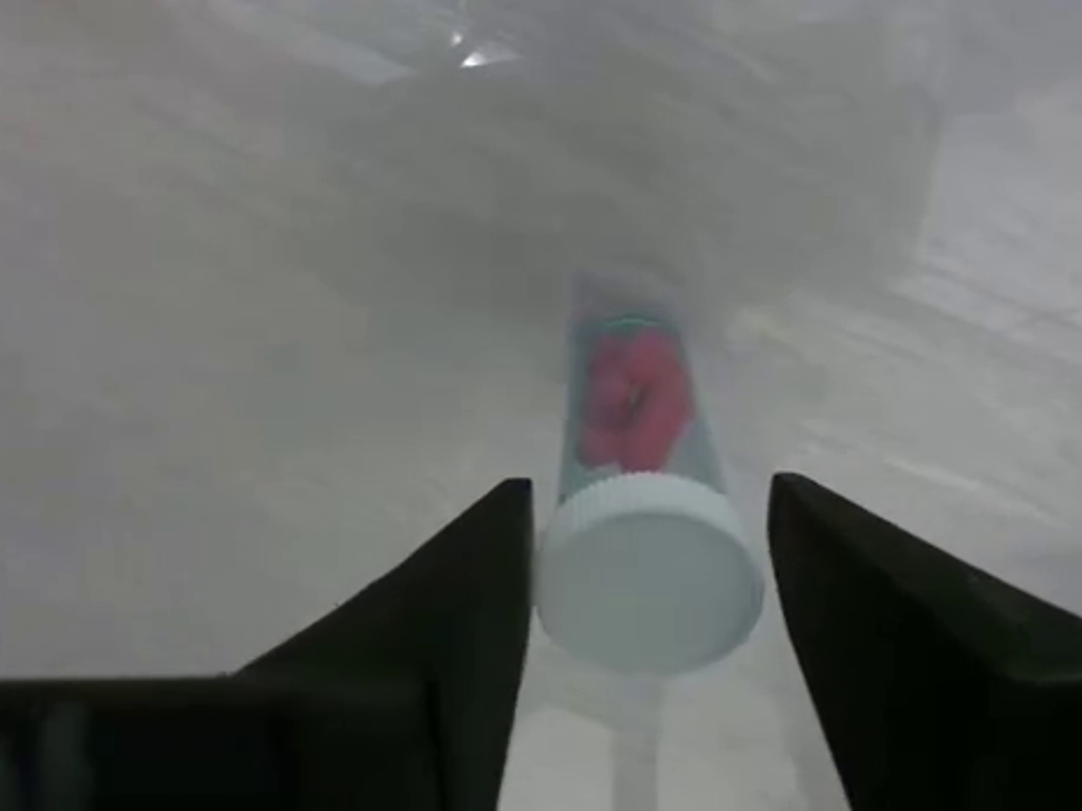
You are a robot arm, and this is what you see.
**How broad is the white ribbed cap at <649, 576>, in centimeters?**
2.7

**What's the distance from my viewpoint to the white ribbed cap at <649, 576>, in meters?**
0.093

